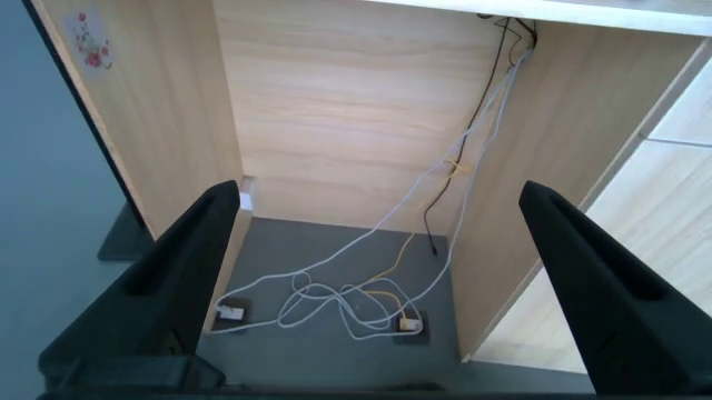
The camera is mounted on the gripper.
Query: What's the depth to point (175,133)? Tell me briefly.
Result: Along the camera's viewing axis, point (175,133) is 74 centimetres out.
Query: Along the viewing direction, how far away is point (236,262)? Tell me briefly.
Result: The range from the camera to point (236,262) is 120 centimetres.
Query: Please compare point (45,217) and point (164,211) and say which is nearer to the camera. Tell me briefly.
Result: Of the two, point (45,217) and point (164,211), the one nearest the camera is point (164,211).
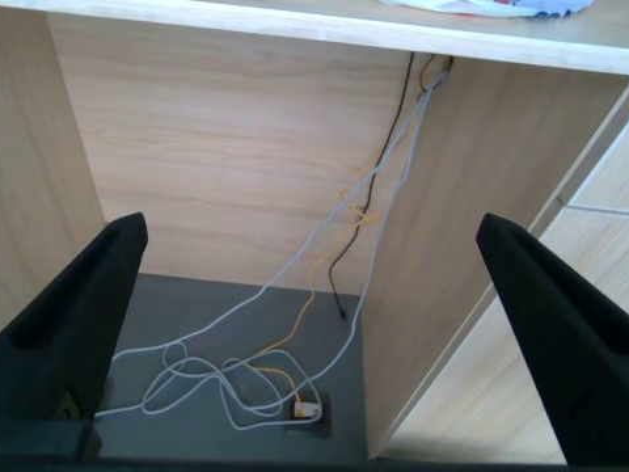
Query: What's the depth to point (182,358)? Tell me briefly.
Result: Along the camera's viewing axis, point (182,358) is 109 centimetres out.
Query: Along the viewing direction, how far away is point (233,106)? Tell me briefly.
Result: The range from the camera to point (233,106) is 87 centimetres.
Query: Please compare point (159,196) and point (524,25) and say which is nearer to the camera. Tell me briefly.
Result: Of the two, point (159,196) and point (524,25), the one nearest the camera is point (524,25).
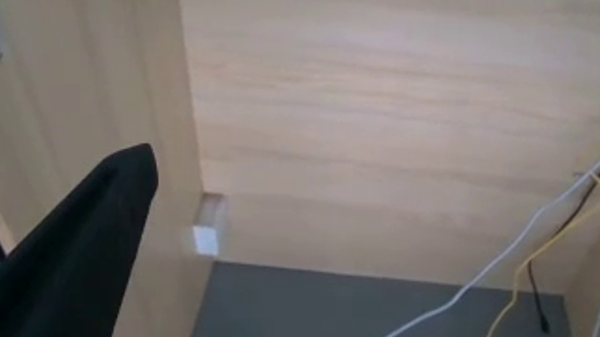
Query: What's the depth to point (336,161)? Tell me briefly.
Result: Along the camera's viewing axis, point (336,161) is 101 centimetres out.
Query: Along the viewing direction, how far away is point (572,107)? Tell me briefly.
Result: The range from the camera to point (572,107) is 88 centimetres.
Query: Please compare point (153,304) and point (571,226) and say which is nearer to the camera. Tell me briefly.
Result: Of the two, point (153,304) and point (571,226), the one nearest the camera is point (153,304).
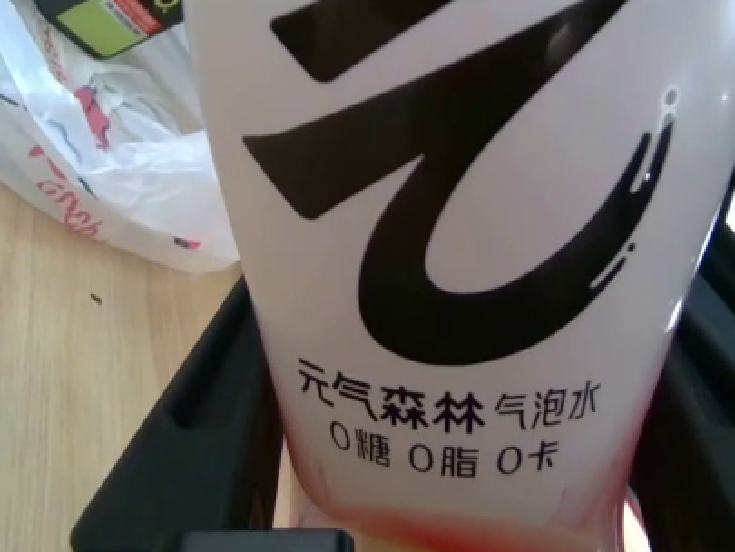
Query: What's the depth to point (603,382)? Tell me briefly.
Result: Along the camera's viewing axis, point (603,382) is 7 centimetres out.
Query: Along the viewing direction, how far away is point (365,260)? Tell me briefly.
Result: The range from the camera to point (365,260) is 7 centimetres.
Query: Please compare point (407,358) and point (24,264) and say which is nearer to the camera. Tell me briefly.
Result: Of the two, point (407,358) and point (24,264), the one nearest the camera is point (407,358).
